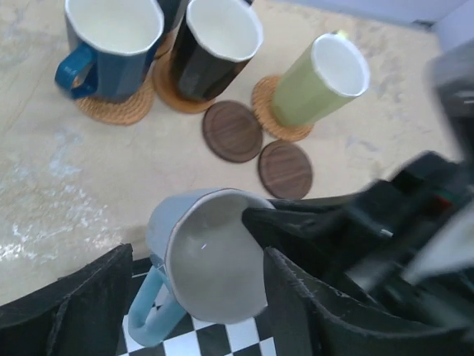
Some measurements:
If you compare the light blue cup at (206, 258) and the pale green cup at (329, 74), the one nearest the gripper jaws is the light blue cup.
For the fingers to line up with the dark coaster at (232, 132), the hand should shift thirty-four millimetres right.
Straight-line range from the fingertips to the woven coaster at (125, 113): two hundred eighty-six millimetres.
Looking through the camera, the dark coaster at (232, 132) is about four hundred thirty-four millimetres away.
